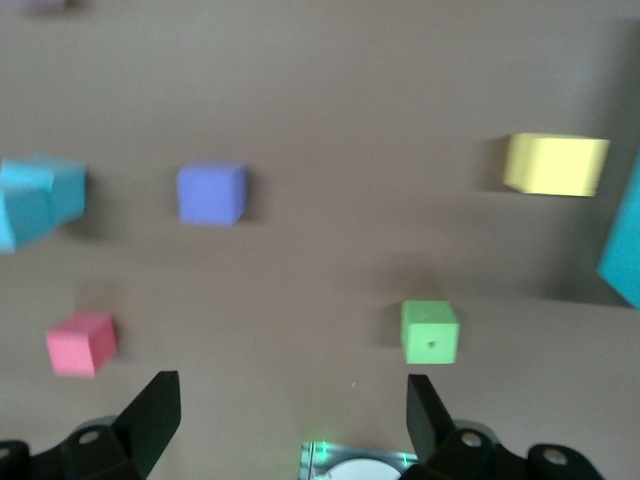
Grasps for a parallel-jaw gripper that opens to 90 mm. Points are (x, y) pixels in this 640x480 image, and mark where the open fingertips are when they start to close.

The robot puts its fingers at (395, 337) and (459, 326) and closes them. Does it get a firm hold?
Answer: Yes

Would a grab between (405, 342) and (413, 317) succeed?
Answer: No

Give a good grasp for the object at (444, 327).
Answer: [[395, 330], [460, 329]]

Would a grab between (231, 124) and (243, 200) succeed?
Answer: No

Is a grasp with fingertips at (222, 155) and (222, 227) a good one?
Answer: Yes

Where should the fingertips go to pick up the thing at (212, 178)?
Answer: [[210, 156], [214, 225]]

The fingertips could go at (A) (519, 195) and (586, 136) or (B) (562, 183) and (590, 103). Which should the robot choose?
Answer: A

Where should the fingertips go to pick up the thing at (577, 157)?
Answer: [[540, 198], [551, 126]]

